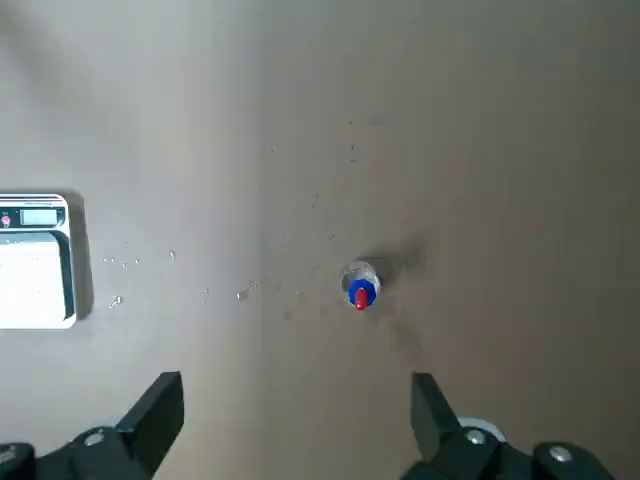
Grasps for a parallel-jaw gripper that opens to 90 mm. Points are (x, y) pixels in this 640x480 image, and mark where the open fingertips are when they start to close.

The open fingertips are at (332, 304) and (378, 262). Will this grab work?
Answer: Yes

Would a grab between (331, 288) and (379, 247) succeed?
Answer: No

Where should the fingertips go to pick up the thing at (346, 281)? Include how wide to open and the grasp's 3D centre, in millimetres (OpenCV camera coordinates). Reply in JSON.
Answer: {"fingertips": [[338, 297], [381, 280]], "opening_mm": 61, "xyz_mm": [50, 62, 505]}

